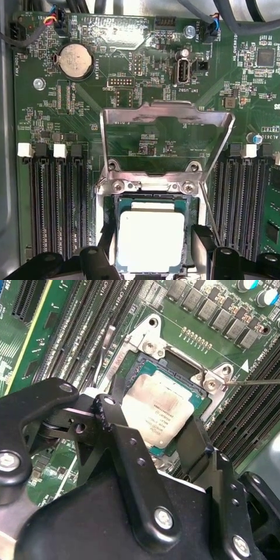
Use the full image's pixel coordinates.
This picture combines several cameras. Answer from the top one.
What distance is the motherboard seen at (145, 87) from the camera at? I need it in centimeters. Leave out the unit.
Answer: 15.1
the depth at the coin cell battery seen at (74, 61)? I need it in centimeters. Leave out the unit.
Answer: 14.2
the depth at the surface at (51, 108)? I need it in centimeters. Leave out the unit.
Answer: 14.9
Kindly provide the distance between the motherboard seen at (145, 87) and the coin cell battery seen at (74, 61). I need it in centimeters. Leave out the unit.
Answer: 4.7
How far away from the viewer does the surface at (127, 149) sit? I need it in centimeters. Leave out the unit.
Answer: 15.5
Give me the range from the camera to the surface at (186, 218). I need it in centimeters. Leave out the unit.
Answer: 15.9
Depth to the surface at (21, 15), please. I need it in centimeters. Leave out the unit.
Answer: 14.2
